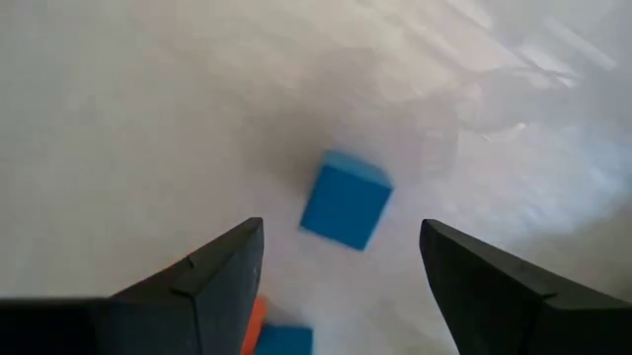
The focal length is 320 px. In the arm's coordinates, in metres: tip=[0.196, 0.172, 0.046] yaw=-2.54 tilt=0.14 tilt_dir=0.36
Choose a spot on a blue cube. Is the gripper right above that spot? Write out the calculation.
Blue cube: at (345, 200)
Going straight down, the gripper lands at: (348, 192)
Offset right in the image ≈ -0.001 m
Offset up in the image ≈ -0.003 m
Image right, in the arm's axes = (cos(yaw), sin(yaw)) = (cos(-2.54), sin(-2.54)) = (-0.824, -0.566)
Image up, in the arm's axes = (-sin(yaw), cos(yaw)) = (0.566, -0.824)
Move = offset right · image right + offset up · image up = -0.001 · (-0.824, -0.566) + (-0.003) · (0.566, -0.824) = (-0.001, 0.003) m
Target = tip + move = (0.196, 0.172) + (-0.001, 0.003) = (0.195, 0.175) m
Length of the move = √((-0.001)² + 0.003²) = 0.003 m
Lined up (within 0.02 m)? 0.003 < 0.02, so yes
